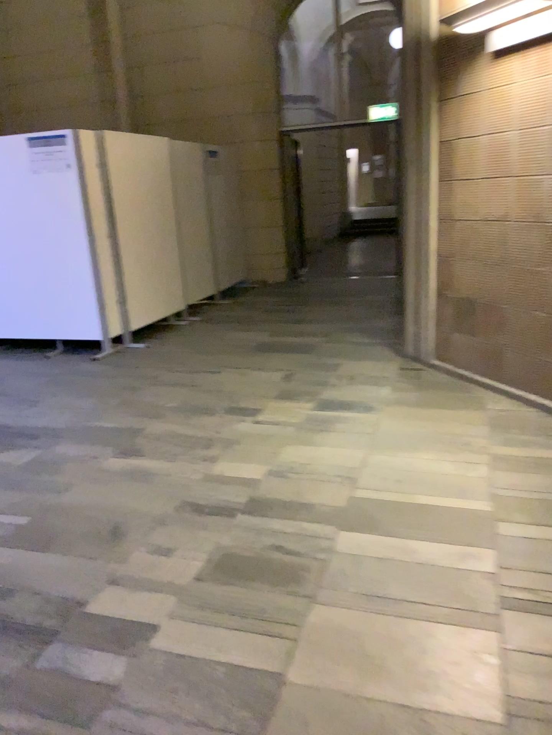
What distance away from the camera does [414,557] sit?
7.48 ft

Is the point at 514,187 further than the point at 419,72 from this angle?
No

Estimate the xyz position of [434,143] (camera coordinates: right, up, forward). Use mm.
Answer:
(1082, 1467, 4160)

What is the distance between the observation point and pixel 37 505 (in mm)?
2875

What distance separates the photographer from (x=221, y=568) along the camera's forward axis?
2281mm

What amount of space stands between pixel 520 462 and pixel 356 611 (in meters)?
1.39

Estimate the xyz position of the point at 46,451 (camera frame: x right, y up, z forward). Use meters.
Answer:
(-1.32, -0.53, 3.54)

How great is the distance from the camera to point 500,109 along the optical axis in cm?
360

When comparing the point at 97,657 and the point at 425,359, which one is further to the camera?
the point at 425,359

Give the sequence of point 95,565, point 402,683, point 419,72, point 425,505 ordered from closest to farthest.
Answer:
point 402,683
point 95,565
point 425,505
point 419,72

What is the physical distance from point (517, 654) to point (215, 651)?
2.93ft

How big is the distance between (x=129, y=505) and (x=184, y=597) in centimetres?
79

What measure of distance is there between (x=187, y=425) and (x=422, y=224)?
7.16ft

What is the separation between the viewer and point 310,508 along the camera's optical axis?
2676 mm

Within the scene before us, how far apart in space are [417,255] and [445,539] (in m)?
2.60

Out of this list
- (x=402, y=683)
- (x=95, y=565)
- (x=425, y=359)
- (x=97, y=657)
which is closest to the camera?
(x=402, y=683)

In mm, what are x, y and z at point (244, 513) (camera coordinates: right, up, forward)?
(-132, -673, 2666)

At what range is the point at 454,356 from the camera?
4.37 m

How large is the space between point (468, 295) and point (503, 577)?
2.38m

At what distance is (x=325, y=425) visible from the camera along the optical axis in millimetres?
3621

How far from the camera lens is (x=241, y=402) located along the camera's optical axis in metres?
4.12

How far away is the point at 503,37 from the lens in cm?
345
